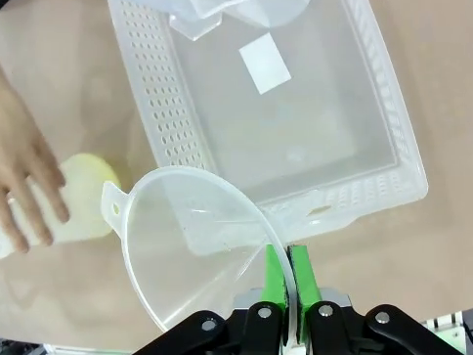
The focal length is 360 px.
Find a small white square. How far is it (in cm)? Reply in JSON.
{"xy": [261, 55], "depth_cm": 33.7}
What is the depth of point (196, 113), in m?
0.36
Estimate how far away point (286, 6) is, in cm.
27.1
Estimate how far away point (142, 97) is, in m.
0.29
